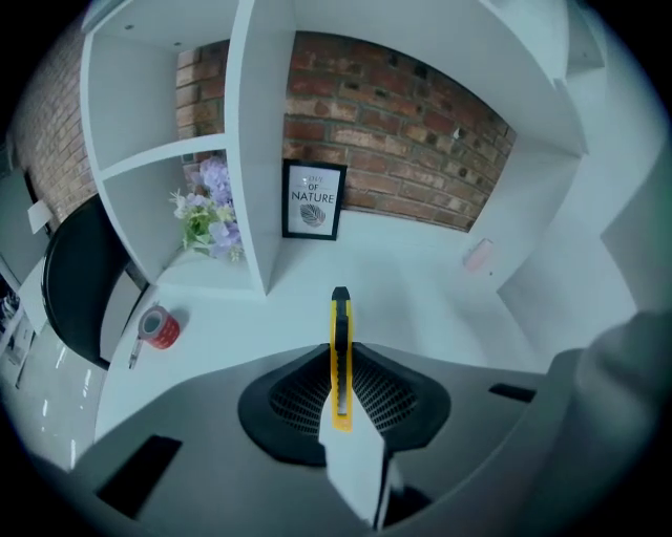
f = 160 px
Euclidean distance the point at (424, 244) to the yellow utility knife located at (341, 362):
53.4 centimetres
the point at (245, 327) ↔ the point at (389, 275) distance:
32.7 centimetres
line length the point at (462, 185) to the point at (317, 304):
63.8 centimetres
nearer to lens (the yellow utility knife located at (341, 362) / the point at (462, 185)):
The yellow utility knife located at (341, 362)
